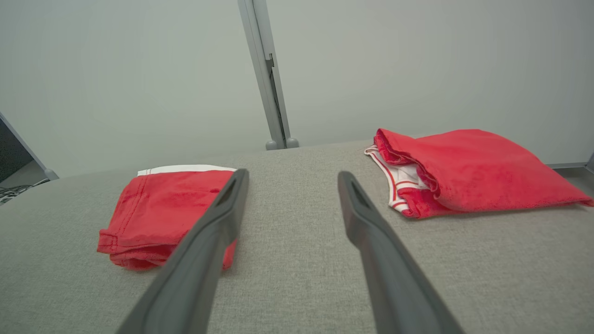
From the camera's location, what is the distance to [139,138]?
2.562 ft

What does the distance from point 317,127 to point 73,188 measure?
61.7cm

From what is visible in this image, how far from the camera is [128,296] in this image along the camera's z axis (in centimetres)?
22.6

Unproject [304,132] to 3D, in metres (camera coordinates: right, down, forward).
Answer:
(0.029, -0.098, 0.730)

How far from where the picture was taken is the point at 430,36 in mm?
555

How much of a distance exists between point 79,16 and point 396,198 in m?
0.882

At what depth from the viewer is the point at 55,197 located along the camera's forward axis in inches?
17.46

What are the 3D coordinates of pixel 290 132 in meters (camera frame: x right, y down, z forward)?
(-0.017, -0.097, 0.735)

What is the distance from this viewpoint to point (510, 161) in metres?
0.282

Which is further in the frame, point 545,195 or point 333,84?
point 333,84

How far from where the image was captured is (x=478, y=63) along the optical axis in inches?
22.72

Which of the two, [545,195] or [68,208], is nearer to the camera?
[545,195]

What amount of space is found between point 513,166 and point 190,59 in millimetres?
721

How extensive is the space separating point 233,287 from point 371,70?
60.0 cm

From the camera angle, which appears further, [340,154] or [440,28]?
[440,28]

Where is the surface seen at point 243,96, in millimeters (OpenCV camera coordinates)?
(-153, -195, 673)

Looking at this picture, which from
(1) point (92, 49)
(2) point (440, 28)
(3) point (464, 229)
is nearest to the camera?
(3) point (464, 229)

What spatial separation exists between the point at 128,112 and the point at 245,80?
0.415m

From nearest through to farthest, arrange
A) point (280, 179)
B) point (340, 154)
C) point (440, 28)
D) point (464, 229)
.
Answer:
point (464, 229)
point (280, 179)
point (340, 154)
point (440, 28)

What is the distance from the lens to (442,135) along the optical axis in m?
0.363

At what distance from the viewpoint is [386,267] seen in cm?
6.4

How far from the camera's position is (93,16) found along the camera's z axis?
1.904 feet

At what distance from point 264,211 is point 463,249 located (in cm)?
22.1
